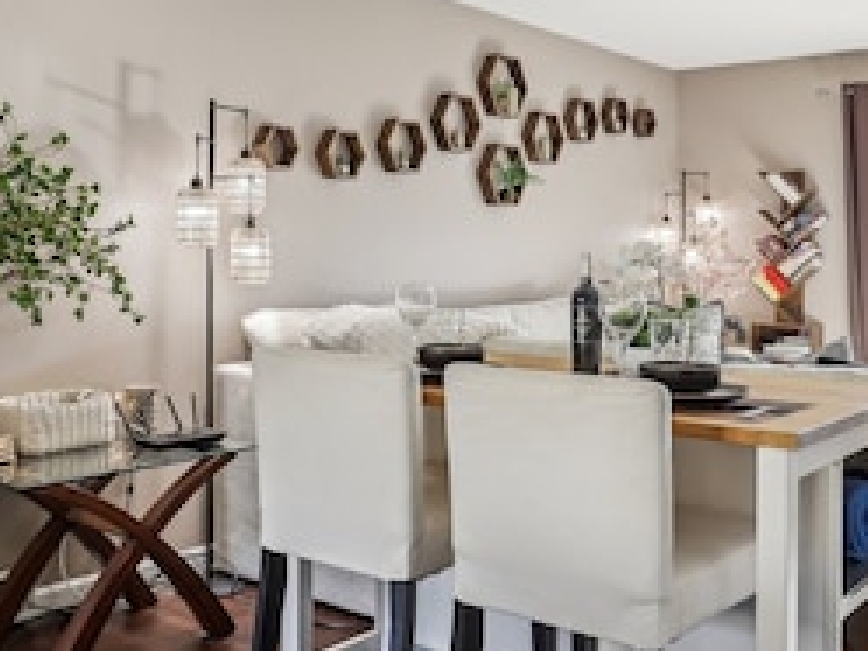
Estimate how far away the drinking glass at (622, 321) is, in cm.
252.3
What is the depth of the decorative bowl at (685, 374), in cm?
223.6
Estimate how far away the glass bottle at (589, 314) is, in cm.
236.3
